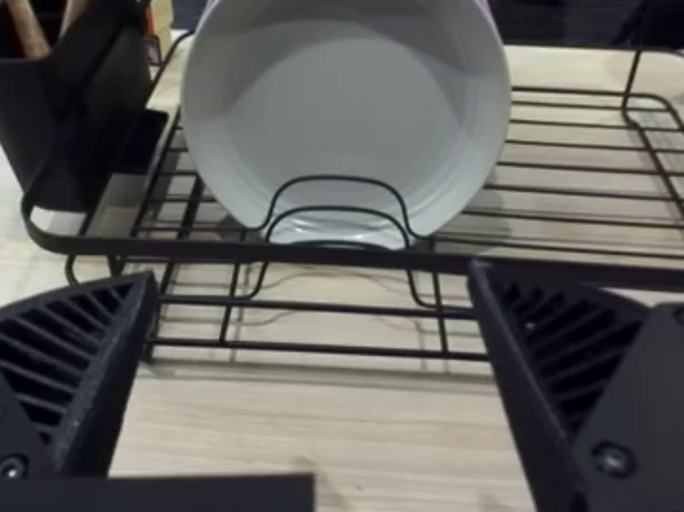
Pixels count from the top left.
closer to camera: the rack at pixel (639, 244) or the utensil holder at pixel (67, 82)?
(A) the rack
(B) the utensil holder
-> (B) the utensil holder
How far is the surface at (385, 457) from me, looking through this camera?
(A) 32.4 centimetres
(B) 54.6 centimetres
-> (A) 32.4 centimetres
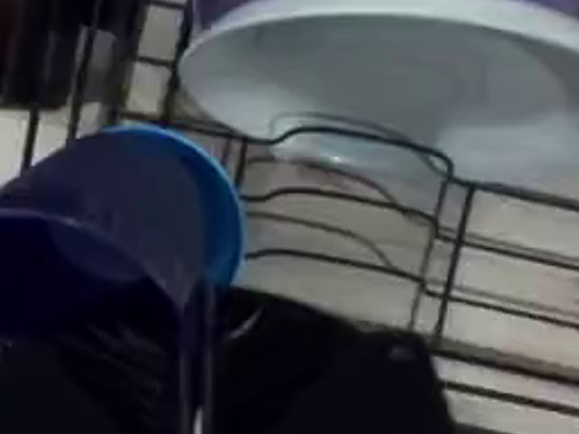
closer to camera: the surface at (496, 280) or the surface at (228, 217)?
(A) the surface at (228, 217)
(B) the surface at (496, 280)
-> (A) the surface at (228, 217)
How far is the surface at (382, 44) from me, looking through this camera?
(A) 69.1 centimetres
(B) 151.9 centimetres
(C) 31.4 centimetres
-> (C) 31.4 centimetres
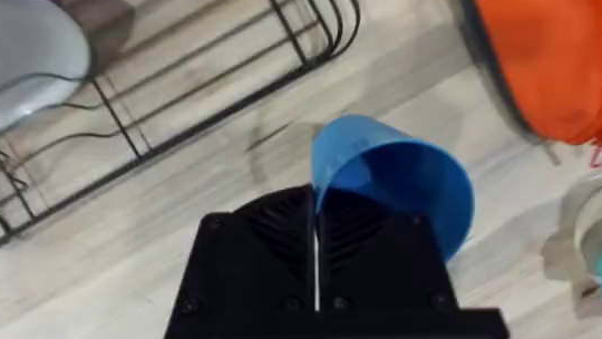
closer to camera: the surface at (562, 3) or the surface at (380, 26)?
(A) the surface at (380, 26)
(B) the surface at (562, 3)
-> (B) the surface at (562, 3)
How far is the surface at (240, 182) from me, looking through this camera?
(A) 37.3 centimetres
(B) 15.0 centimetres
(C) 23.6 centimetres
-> (A) 37.3 centimetres
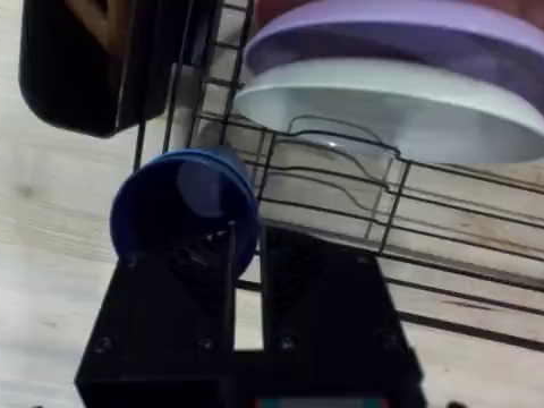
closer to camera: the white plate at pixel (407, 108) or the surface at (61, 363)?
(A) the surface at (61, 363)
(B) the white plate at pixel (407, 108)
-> (B) the white plate at pixel (407, 108)
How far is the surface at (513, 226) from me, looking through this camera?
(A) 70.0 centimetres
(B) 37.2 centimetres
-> (B) 37.2 centimetres
